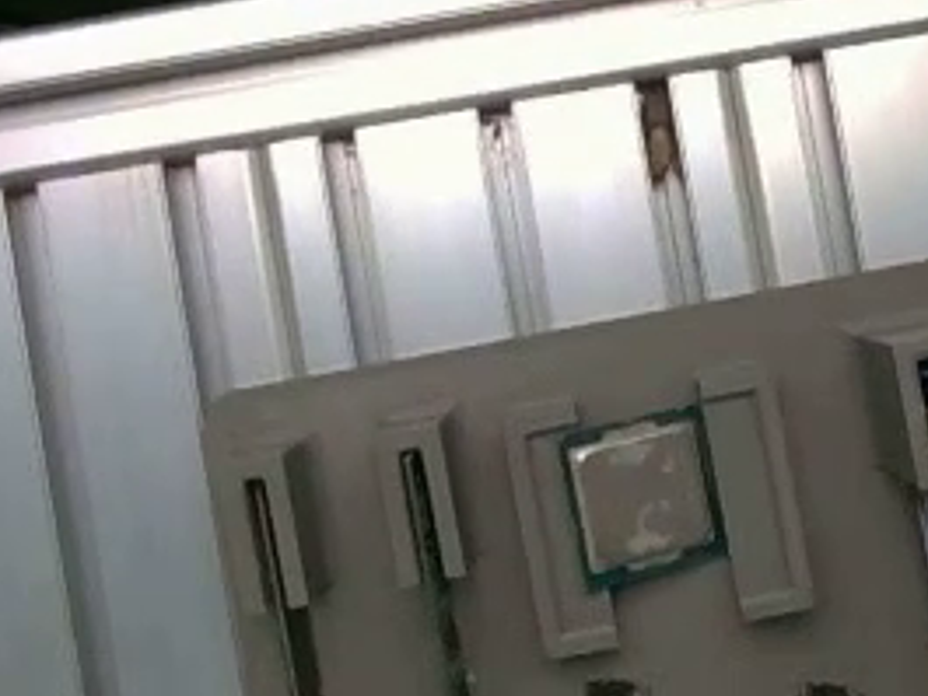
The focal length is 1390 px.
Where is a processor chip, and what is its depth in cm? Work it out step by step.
Position in the image: (639, 487)
Edges: (628, 425), (656, 573)
Size in pixels = √((656 - 628)² + (573 - 425)²) = 151 px
True size ≈ 3.6 cm
Depth = focal length × true size / size in pixels = 1390 × 3.6 / 151 = 33.1 cm
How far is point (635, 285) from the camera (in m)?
0.35
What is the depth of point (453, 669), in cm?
33.2
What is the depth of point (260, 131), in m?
0.35
